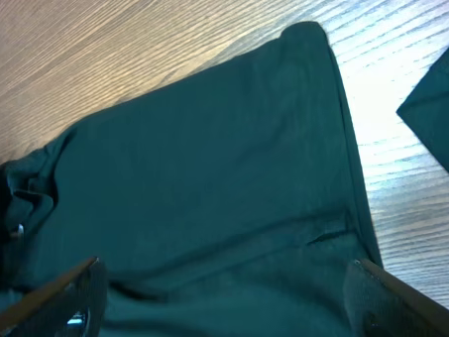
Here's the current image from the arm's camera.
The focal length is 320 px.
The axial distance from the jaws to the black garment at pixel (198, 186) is 0.217m.
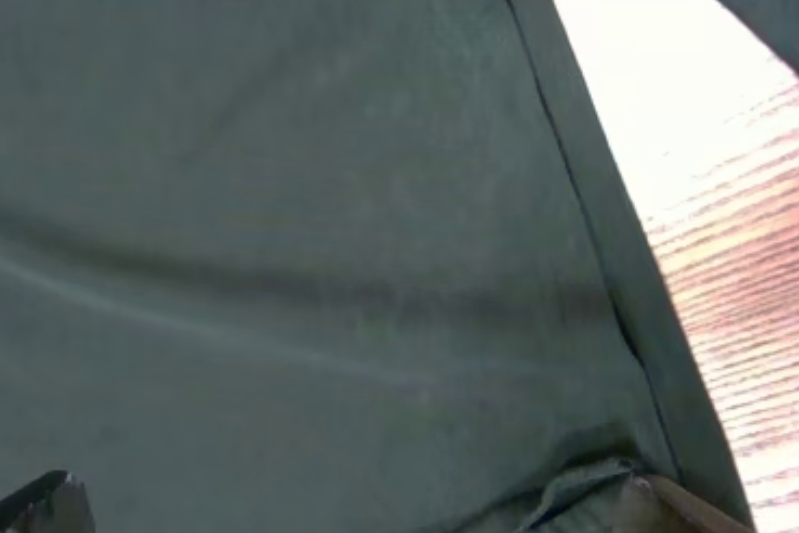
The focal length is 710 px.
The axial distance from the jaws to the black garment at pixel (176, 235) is 0.185m.
